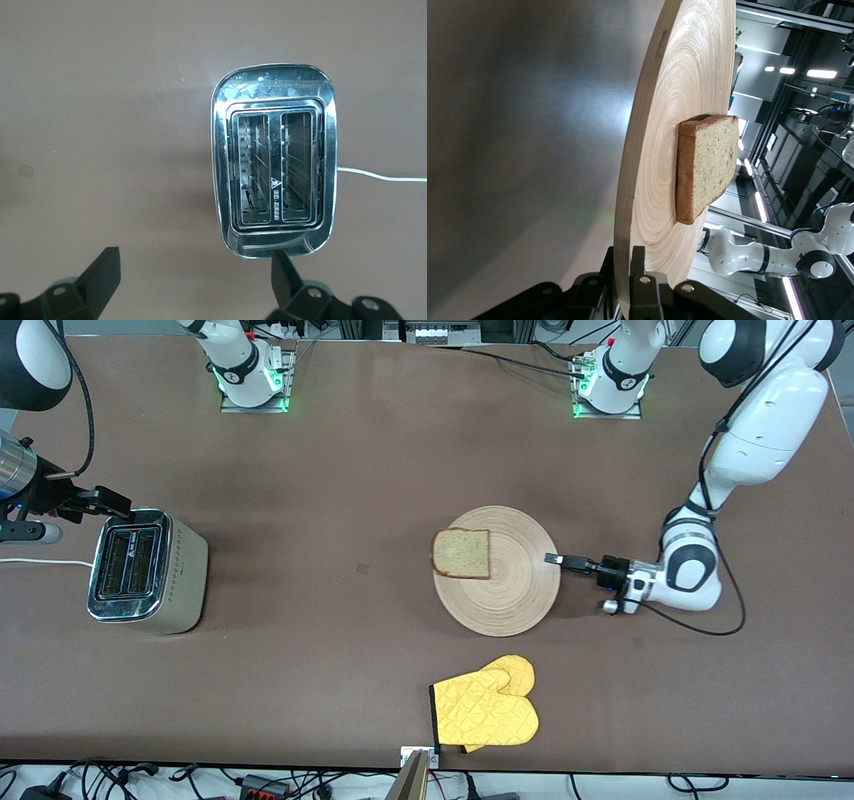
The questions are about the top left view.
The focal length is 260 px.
Which is closer: the point at (178, 16), the point at (243, 120)? Answer in a sentence. The point at (243, 120) is nearer.
i need the depth for the toaster seen at (273, 176)
(in cm) Answer in a sentence. I'd say 32.5 cm.
In this picture, how far from the camera is the point at (255, 281)? (in cm) Tell me briefly. Roughly 55.0 cm from the viewpoint.
Q: distance between the toaster seen at (273, 176) and the point at (130, 87)? (in cm) Answer in a sentence. It's about 32.5 cm.
Report the depth value at the point at (57, 225). (in cm) Tell me briefly. 53.4 cm from the camera.
Can you tell if the point at (130, 87) is more than 100 cm away from the camera? No.
